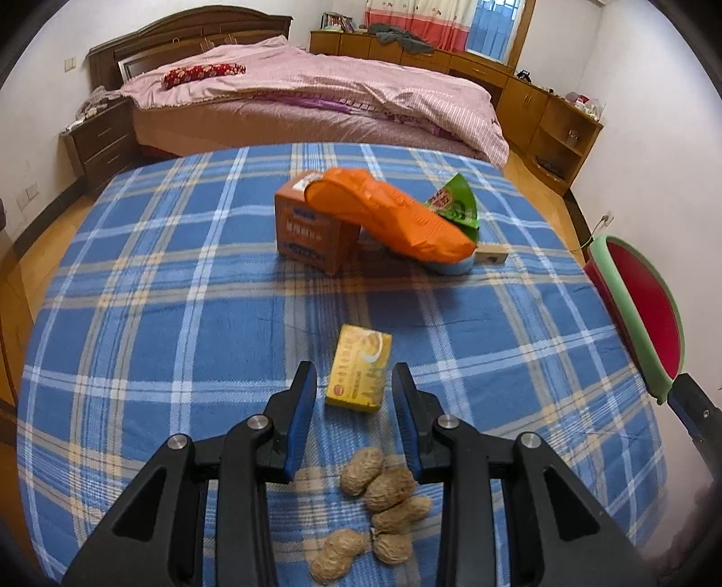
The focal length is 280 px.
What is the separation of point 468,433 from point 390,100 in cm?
83.6

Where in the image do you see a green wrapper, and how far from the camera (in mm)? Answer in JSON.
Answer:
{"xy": [456, 203], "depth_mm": 245}

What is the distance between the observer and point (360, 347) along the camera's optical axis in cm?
13.2

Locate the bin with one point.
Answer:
[641,307]

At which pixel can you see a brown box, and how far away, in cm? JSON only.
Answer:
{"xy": [312, 235], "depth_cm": 16.1}

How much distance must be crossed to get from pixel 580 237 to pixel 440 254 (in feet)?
6.41

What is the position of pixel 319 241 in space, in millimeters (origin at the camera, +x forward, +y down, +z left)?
(162, -34, 23)

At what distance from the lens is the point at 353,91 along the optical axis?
0.68m

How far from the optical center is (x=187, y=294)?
0.516ft

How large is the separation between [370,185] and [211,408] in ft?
0.47

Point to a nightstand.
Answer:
(99, 140)

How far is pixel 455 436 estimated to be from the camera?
69 millimetres

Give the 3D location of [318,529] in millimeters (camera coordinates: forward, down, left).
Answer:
(93, 105, 18)

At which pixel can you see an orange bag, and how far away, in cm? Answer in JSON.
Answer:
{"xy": [388, 217], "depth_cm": 13.2}

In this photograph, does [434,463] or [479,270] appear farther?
[479,270]

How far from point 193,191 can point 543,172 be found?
2.59m

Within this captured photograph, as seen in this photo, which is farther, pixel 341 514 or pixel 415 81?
pixel 415 81

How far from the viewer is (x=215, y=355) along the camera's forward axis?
137 mm

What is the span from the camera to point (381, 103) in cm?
65.8

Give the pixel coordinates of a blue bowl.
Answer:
[451, 267]

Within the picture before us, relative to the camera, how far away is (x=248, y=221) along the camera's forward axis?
0.669 feet

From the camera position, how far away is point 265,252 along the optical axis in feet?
0.61
